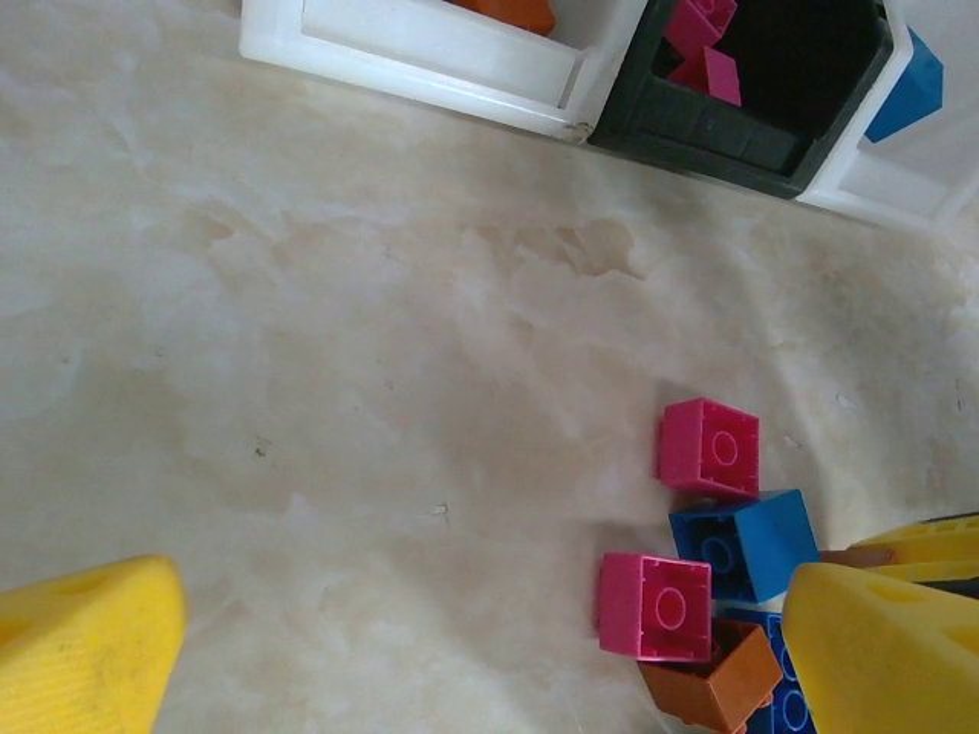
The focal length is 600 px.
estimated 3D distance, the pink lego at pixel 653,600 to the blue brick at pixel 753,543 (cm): 4.3
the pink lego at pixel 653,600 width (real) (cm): 3.7
